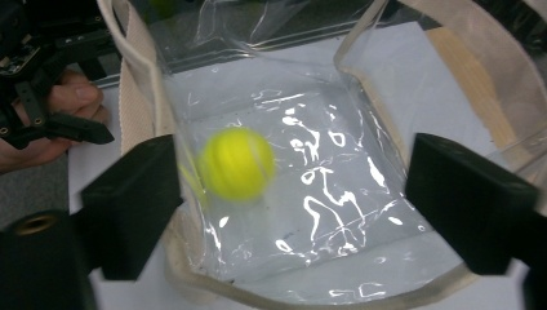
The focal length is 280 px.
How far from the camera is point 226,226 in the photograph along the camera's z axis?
0.304m

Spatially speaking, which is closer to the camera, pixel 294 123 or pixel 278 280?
pixel 278 280

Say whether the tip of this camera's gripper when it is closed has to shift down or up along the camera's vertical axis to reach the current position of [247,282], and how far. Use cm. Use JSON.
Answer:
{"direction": "down", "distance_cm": 12.2}

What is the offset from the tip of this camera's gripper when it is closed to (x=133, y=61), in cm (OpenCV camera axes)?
(-7.4, -5.0, 1.8)

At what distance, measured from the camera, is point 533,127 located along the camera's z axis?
0.534ft

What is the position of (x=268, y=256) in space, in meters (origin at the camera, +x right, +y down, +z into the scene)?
(-0.004, 0.105, 0.291)

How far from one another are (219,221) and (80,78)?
0.203 m

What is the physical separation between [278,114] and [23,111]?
9.62 inches

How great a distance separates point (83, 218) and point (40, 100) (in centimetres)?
23.3

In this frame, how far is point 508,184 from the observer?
0.219 ft

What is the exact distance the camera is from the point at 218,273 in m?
0.284

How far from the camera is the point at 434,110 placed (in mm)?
346

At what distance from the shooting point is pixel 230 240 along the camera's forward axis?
0.298 m

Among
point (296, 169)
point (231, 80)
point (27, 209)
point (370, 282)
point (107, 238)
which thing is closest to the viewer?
point (107, 238)

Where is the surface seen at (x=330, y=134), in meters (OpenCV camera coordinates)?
(0.070, -0.024, 0.341)

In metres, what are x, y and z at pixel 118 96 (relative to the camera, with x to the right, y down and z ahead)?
(-0.199, -0.075, 0.359)

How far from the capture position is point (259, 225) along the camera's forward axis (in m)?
0.303

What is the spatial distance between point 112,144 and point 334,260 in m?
0.289

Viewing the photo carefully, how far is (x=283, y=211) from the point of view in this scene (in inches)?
12.12

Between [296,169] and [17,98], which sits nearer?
[17,98]

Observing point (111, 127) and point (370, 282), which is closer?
point (370, 282)

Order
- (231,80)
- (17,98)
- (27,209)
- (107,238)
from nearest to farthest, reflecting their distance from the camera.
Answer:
1. (107,238)
2. (17,98)
3. (231,80)
4. (27,209)

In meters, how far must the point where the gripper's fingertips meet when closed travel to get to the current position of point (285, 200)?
0.205

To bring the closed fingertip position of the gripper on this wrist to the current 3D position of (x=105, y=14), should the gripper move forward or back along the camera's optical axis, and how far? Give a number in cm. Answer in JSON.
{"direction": "forward", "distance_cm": 2.3}

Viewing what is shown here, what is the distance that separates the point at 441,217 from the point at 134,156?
9.4cm

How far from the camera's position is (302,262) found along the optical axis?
28.8cm

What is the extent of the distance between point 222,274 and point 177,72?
0.840 feet
